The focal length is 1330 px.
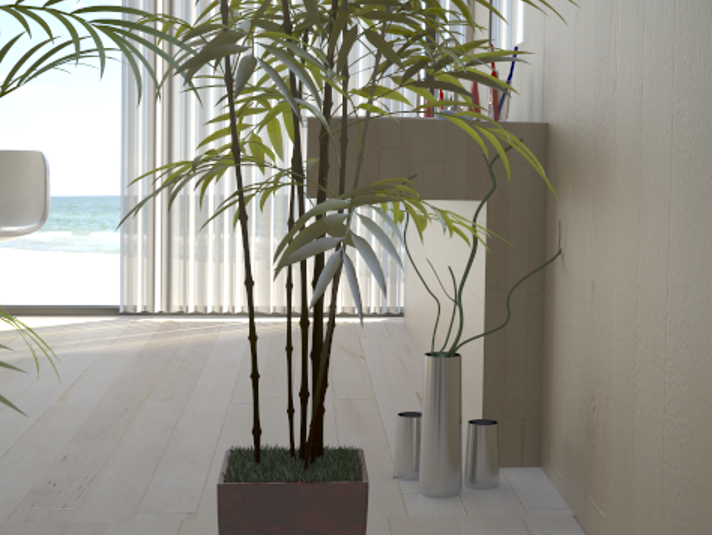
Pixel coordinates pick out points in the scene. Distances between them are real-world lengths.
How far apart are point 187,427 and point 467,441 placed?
0.89m

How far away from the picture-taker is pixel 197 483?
112 inches

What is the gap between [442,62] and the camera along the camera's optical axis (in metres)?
1.81

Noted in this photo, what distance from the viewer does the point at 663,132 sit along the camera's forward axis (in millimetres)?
1960

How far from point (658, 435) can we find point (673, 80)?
531mm

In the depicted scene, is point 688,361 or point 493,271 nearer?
point 688,361

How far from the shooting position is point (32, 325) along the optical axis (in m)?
5.25

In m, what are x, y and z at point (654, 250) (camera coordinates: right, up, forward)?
(0.46, 0.03, 2.01)

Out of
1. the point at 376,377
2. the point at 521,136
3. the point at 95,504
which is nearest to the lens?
the point at 95,504

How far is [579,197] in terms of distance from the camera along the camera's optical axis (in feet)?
8.45

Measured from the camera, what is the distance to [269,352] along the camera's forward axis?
4.62 metres

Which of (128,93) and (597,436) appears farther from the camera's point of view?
(128,93)

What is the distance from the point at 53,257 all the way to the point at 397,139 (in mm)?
13246

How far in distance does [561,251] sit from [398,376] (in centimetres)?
148

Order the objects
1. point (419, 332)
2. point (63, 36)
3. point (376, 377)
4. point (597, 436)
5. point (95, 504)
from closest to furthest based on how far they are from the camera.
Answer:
point (597, 436)
point (95, 504)
point (376, 377)
point (419, 332)
point (63, 36)

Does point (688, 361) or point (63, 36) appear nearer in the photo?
point (688, 361)

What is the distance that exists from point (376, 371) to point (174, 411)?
0.83 metres

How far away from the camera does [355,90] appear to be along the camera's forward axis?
5.22ft

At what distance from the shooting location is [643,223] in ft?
6.81

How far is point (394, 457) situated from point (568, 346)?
49 cm

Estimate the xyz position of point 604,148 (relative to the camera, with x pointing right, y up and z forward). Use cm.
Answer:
(45, 21, 235)

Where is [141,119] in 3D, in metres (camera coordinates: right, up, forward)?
(-0.85, 0.59, 5.37)

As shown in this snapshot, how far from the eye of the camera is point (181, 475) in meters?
2.92
